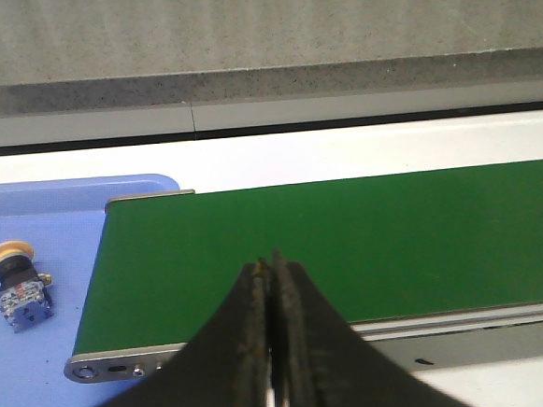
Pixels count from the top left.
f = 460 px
**Question:** Point 94,207 is how far from the camera? Report lengths in inches.
**Answer:** approx. 19.2 inches

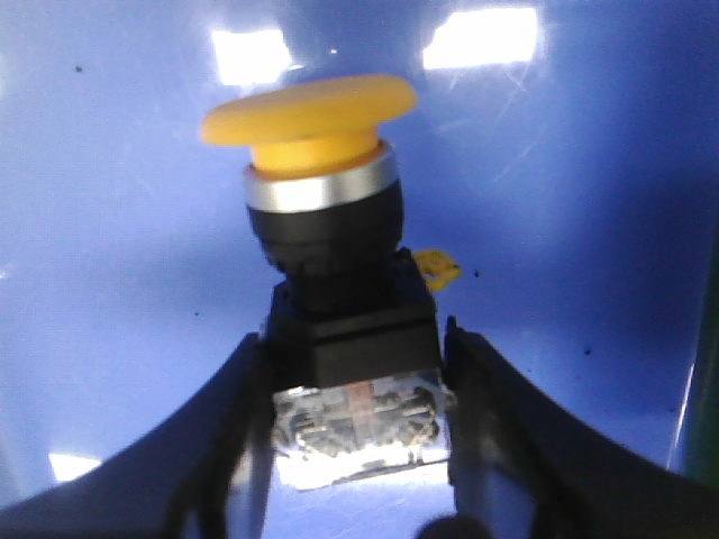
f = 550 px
**Question:** Point 240,327 is how far from the camera? Report lengths in inches.
**Answer:** approx. 6.4 inches

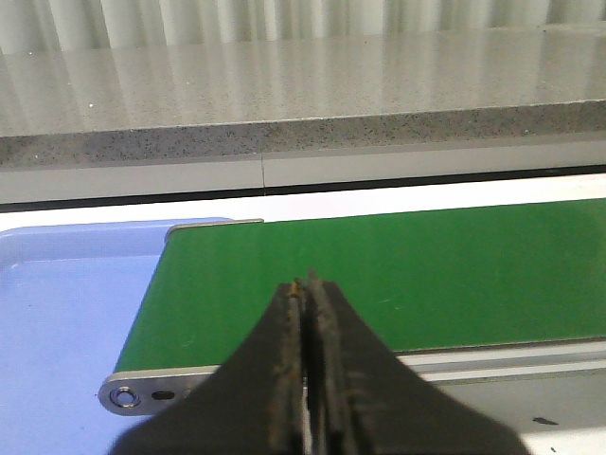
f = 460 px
**Question:** Point 366,137 is how far from the camera? Report lengths in inches.
**Answer:** approx. 21.1 inches

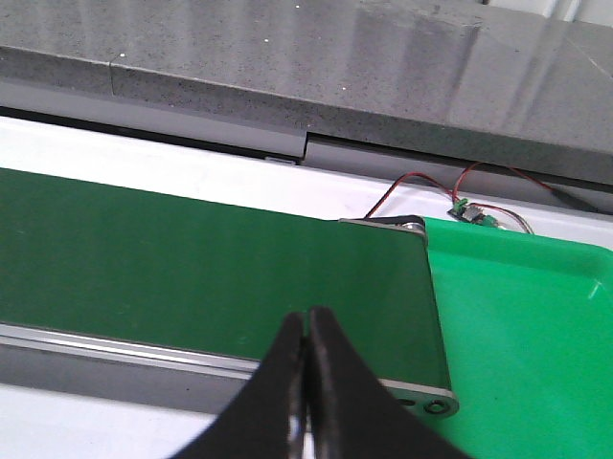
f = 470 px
**Question:** Point 166,165 is how far from the camera? Report lengths in inches.
**Answer:** approx. 21.6 inches

